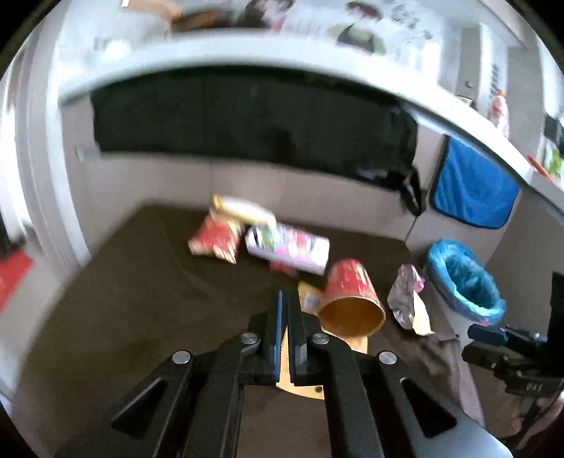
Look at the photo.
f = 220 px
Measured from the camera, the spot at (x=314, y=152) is 342 millimeters away.
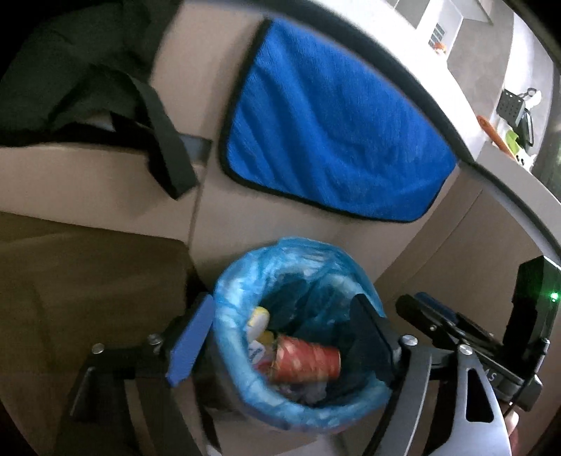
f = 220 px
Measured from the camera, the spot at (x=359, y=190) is 254 millimeters away.
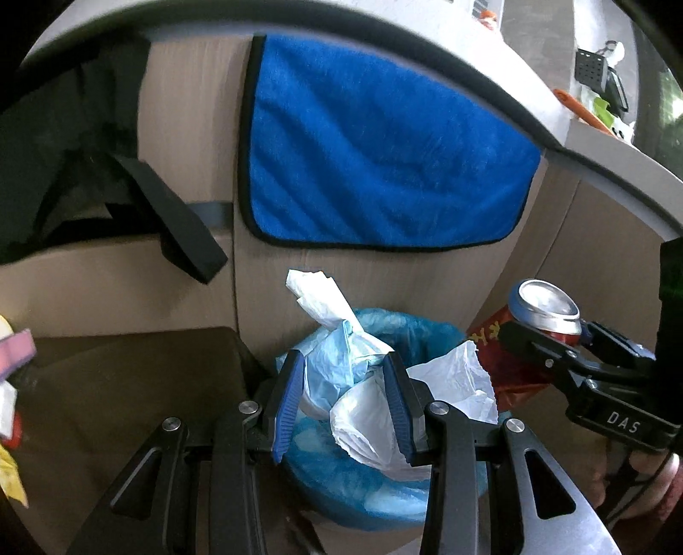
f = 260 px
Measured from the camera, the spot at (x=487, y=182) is 241 millimeters away.
